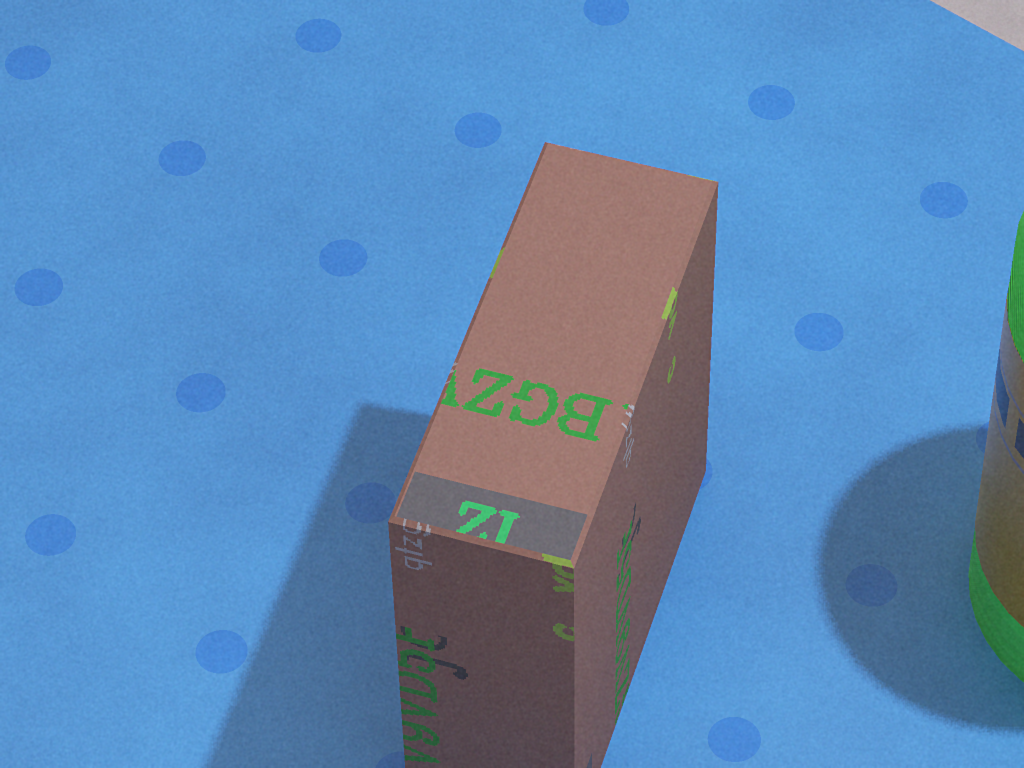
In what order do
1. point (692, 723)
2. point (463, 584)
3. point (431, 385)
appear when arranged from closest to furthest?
1. point (463, 584)
2. point (692, 723)
3. point (431, 385)

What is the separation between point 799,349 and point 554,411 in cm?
12.0

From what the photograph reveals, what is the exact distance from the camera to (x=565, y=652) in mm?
593

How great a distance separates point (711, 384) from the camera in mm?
697

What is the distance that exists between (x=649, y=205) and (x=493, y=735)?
9.0 centimetres

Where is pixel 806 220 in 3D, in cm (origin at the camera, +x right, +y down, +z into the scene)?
(5.6, -3.1, 72.1)

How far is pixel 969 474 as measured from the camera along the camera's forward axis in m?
0.684

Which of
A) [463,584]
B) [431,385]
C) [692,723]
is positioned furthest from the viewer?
[431,385]

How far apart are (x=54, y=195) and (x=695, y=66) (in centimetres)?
12.7

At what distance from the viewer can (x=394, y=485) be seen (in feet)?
2.245

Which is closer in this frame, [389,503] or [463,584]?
[463,584]

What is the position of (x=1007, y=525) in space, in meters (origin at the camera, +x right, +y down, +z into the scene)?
(0.082, 0.023, 0.633)

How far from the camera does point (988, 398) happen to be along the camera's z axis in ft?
2.277

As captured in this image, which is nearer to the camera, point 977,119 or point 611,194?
point 611,194

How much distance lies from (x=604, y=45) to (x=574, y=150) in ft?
0.418

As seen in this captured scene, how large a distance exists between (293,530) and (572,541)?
113 millimetres

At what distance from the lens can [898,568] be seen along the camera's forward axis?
67.1 centimetres

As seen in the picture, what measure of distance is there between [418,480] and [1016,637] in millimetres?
123

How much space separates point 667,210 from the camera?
616 mm

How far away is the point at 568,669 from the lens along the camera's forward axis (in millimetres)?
597

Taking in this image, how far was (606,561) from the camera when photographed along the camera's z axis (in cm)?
60.2

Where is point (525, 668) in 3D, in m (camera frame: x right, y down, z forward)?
(0.002, 0.045, 0.601)
